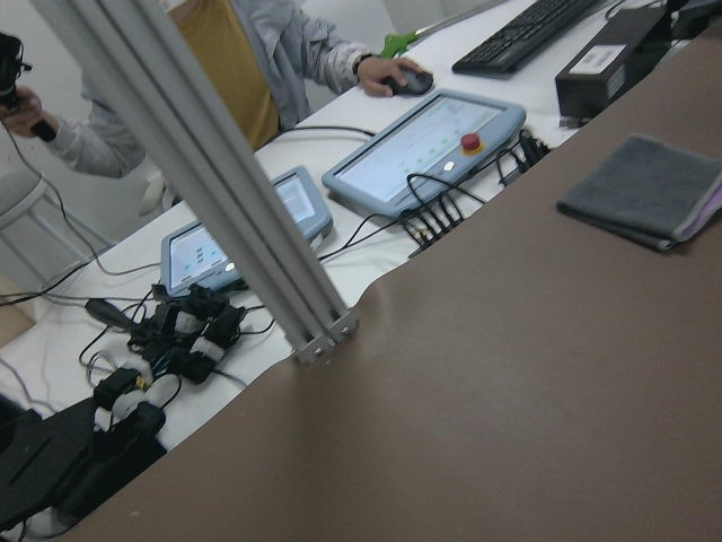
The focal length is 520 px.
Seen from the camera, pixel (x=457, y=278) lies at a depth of 53 centimetres.
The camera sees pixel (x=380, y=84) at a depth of 124 centimetres.
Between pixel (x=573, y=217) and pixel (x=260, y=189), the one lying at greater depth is pixel (x=573, y=217).
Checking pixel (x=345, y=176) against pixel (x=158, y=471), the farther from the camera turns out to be pixel (x=345, y=176).
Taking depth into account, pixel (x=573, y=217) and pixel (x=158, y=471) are 47 centimetres apart.
